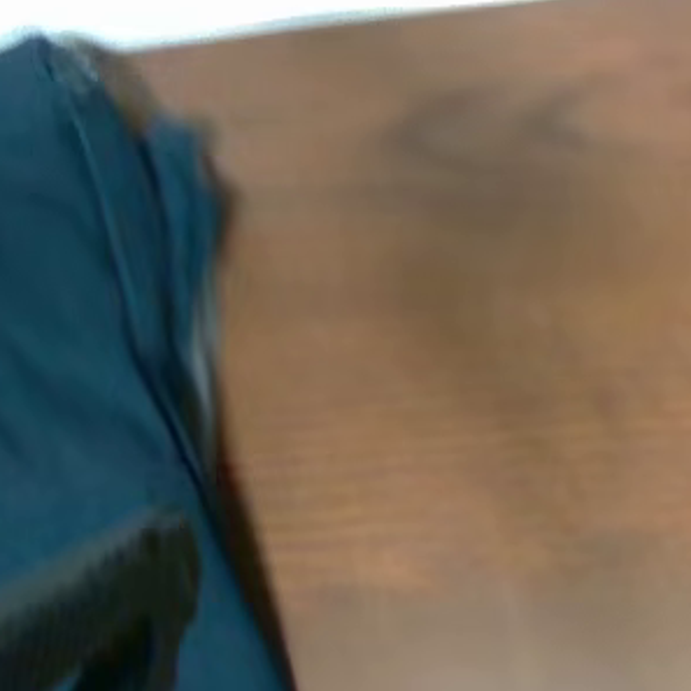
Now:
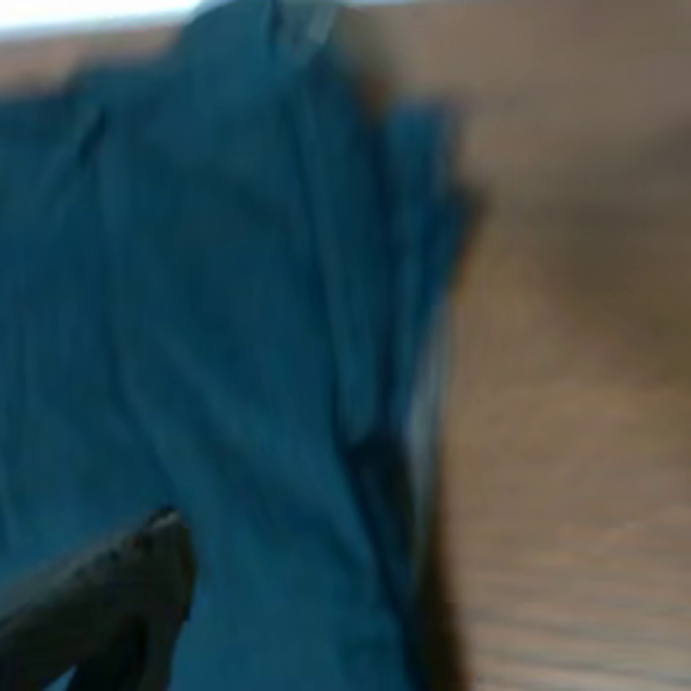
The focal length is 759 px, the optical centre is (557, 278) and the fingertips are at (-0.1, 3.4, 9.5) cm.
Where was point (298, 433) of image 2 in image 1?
[100, 358]
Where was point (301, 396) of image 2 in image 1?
[98, 333]
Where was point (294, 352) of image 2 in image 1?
[90, 302]
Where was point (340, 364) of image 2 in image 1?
[130, 305]
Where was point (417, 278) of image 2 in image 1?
[186, 243]
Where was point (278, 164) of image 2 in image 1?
[62, 168]
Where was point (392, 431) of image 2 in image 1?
[176, 353]
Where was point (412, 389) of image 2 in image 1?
[190, 325]
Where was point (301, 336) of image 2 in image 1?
[94, 289]
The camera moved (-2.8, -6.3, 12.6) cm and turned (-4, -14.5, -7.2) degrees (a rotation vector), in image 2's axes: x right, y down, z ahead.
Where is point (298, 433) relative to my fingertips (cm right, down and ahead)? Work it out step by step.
Same point in image 1: (100, 358)
Lens distortion: small
Without the rotation = (100, 358) rotated by (4, 14.5, 7.2) degrees = (329, 259)
Parallax in y = 259 - 433 = -174 px
Pixels from centre = 259 - 278 = -19 px
Depth = (focal length * move down - pixels from centre * move ahead) / parallax = (759 * (-6.3) - (-19) * 12.6) / (-174) = (-4781.7 - (-239.4)) / (-174) = -4542.3 / (-174) = 26.1 cm
Right of the camera = (x - centre x) * depth / focal length = (298 - 557) * 26.1 / 759 = -8.9 cm
Down from the camera = (y - centre y) * depth / focal length = (433 - 278) * 26.1 / 759 = 5.3 cm
Offset = (right, down, depth) - fingertips = (-8.9, 5.3, 26.1) - (-0.1, 3.4, 9.5) = (-8.8, 1.9, 16.6) cm
Would closing now pinch that exact spot? no
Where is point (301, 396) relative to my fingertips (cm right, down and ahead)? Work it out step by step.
Same point in image 1: (98, 333)
Lens distortion: small
Without the rotation = (98, 333) rotated by (4, 14.5, 7.2) degrees = (330, 236)
Parallax in y = 236 - 396 = -160 px
Pixels from centre = 236 - 278 = -42 px
Depth = (focal length * move down - pixels from centre * move ahead) / parallax = (759 * (-6.3) - (-42) * 12.6) / (-160) = (-4781.7 - (-529.2)) / (-160) = -4252.5 / (-160) = 26.6 cm
Right of the camera = (x - centre x) * depth / focal length = (301 - 557) * 26.6 / 759 = -9.0 cm
Down from the camera = (y - centre y) * depth / focal length = (396 - 278) * 26.6 / 759 = 4.1 cm
Offset = (right, down, depth) - fingertips = (-9.0, 4.1, 26.6) - (-0.1, 3.4, 9.5) = (-8.9, 0.7, 17.1) cm
Would closing now pinch that exact spot? no
